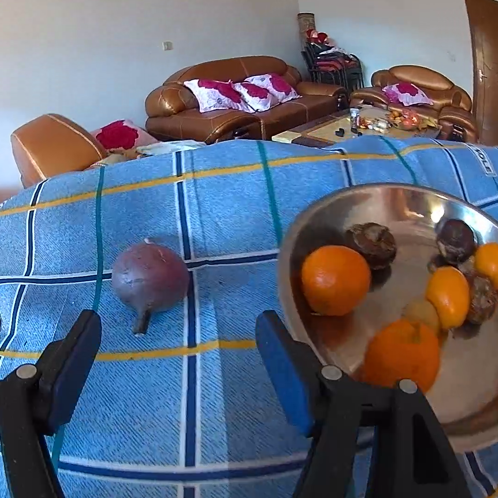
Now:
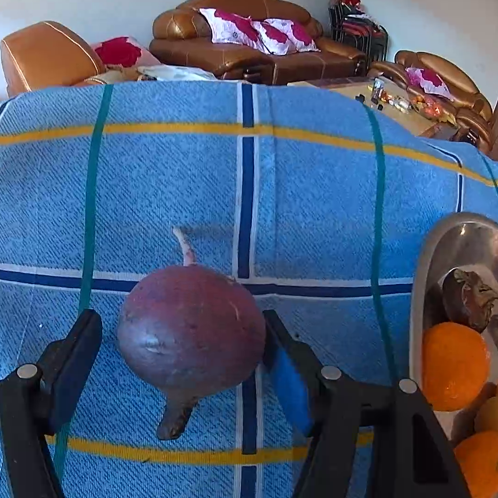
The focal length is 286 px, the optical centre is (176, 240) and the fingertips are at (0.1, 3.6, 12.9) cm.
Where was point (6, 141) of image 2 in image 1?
[46, 205]
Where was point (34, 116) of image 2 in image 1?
[61, 189]
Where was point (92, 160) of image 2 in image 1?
[97, 210]
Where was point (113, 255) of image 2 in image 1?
[114, 260]
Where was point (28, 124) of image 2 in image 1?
[58, 194]
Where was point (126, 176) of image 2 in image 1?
[116, 215]
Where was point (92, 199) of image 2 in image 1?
[99, 230]
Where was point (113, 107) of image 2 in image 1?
[105, 180]
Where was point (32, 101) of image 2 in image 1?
[58, 181]
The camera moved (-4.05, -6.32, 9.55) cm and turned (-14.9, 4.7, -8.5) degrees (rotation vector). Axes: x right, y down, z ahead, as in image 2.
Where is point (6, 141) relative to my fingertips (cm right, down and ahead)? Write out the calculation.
Same point in image 1: (46, 205)
Lens distortion: too large to triangulate
Estimated depth ≈ 14.3 cm
Right of the camera ≈ -10.3 cm
Down from the camera ≈ -6.0 cm
Offset = (right, down, depth) - fingertips = (-10.3, -6.0, 14.3) - (0.1, 3.6, 12.9) = (-10.4, -9.6, 1.4) cm
Is that point where the fingertips would close? no
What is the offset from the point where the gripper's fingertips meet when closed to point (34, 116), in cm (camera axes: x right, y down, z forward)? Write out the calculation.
Same point in image 1: (61, 189)
Lens distortion: too large to triangulate
Estimated depth ≈ 14.6 cm
Right of the camera ≈ -8.6 cm
Down from the camera ≈ -7.5 cm
Offset = (right, down, depth) - fingertips = (-8.6, -7.5, 14.6) - (0.1, 3.6, 12.9) = (-8.7, -11.1, 1.7) cm
Is that point where the fingertips would close? no
